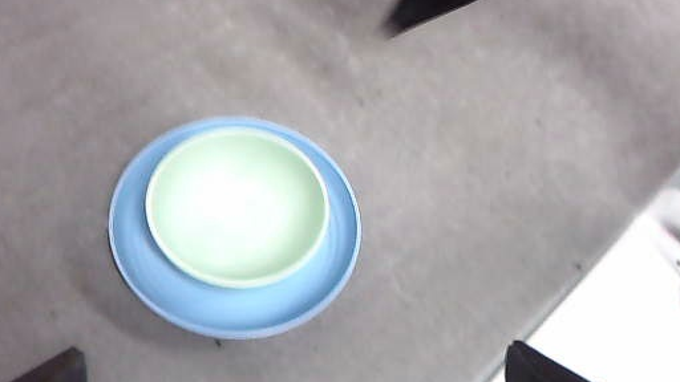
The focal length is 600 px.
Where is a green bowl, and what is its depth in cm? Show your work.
Pixel: (237, 196)
Edges: (146, 208), (328, 208)
Size in the image = 328 − 146 = 182 px
Physical size ≈ 14.7 cm
Depth = focal length × physical size / size in the image = 600 × 14.7 / 182 = 48.5 cm
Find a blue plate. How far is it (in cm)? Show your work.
Pixel: (206, 309)
Edges: (109, 228), (360, 228)
Size in the image = 360 − 109 = 251 px
Physical size ≈ 20.3 cm
Depth = focal length × physical size / size in the image = 600 × 20.3 / 251 = 48.5 cm
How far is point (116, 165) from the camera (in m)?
0.525
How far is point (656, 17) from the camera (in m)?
0.721
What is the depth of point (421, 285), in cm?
50.4
